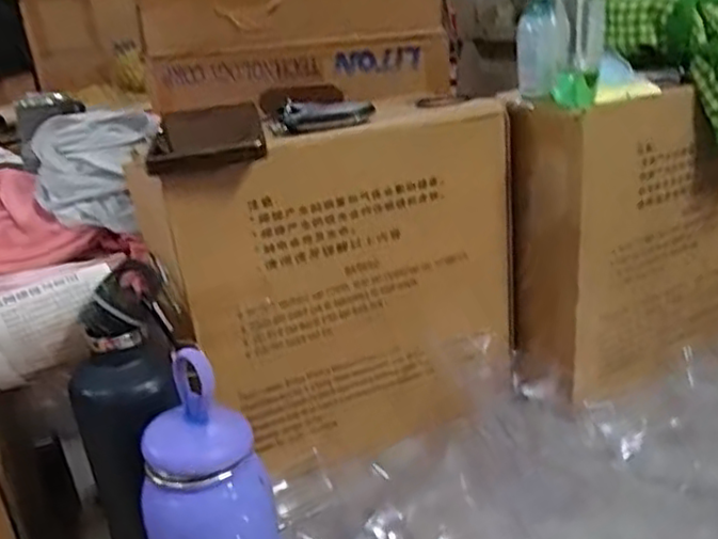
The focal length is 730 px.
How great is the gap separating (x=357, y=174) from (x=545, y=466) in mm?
264

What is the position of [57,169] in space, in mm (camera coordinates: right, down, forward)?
(-263, -86, 663)

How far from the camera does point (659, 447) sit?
0.56 meters

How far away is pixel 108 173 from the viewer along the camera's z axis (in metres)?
0.63

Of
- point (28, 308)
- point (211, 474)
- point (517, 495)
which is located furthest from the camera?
point (517, 495)

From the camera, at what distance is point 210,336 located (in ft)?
1.78

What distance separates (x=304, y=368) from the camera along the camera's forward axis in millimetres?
590

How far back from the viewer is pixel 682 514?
50.4cm

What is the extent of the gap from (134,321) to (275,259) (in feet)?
0.44

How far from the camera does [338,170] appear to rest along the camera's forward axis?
554mm

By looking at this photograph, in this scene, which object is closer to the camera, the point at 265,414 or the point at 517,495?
the point at 517,495

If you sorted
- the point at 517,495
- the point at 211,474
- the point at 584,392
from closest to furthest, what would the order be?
1. the point at 211,474
2. the point at 517,495
3. the point at 584,392

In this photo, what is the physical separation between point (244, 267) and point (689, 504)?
1.207 ft

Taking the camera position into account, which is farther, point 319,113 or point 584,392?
point 584,392

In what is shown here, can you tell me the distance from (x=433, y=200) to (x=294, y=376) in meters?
0.18

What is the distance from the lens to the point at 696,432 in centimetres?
59.0

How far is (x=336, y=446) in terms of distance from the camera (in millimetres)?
614

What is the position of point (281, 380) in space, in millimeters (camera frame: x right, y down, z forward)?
(-62, 89, 582)

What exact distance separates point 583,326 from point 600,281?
41 mm

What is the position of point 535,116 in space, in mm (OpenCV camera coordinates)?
(140, -119, 586)

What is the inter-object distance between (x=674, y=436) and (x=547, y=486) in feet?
0.43

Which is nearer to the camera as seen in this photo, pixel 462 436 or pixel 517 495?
pixel 517 495

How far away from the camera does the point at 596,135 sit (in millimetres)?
565
